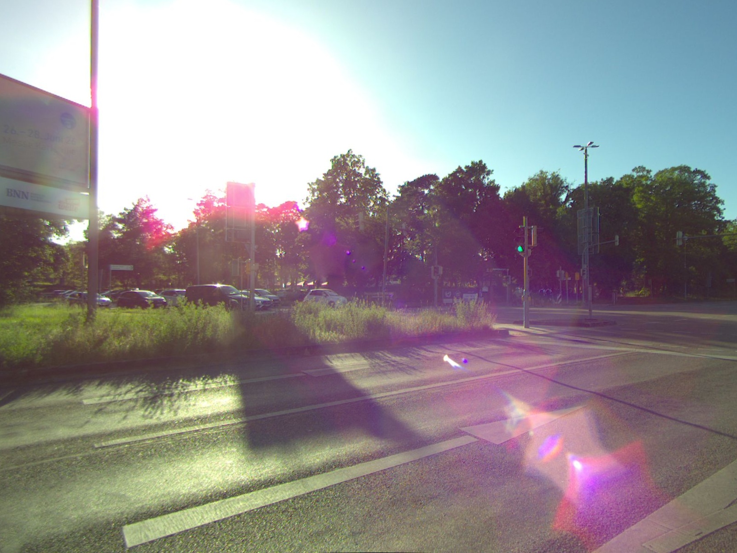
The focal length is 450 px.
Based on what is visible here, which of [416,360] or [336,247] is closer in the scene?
[416,360]

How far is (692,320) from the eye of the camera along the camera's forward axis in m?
16.7

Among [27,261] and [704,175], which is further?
[704,175]

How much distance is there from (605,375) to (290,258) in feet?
239

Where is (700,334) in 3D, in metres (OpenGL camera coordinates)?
(9.07, -1.52, -12.17)

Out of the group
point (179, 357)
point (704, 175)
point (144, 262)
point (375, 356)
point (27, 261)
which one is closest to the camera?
point (179, 357)

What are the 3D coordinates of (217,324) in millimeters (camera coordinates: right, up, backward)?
(-2888, -874, -8749)

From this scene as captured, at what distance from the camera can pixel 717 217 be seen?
238 feet

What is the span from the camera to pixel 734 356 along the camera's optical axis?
8.62m

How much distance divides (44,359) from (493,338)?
8823 mm

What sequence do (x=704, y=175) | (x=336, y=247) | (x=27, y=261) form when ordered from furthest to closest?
(x=704, y=175) > (x=336, y=247) > (x=27, y=261)

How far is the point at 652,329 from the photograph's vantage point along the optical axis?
43.7 ft

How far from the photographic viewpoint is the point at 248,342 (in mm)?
8846

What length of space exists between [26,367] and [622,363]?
9.56 m

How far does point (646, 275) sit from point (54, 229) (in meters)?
69.4

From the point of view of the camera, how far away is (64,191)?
861 centimetres

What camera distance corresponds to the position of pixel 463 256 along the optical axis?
56.3m

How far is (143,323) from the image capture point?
897cm

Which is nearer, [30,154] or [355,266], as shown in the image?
[30,154]

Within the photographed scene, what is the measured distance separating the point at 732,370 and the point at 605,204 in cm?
6352

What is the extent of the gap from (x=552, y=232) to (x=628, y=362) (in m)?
52.0

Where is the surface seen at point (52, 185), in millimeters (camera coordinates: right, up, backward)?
(-5944, 1645, -8686)

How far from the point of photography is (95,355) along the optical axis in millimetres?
7358
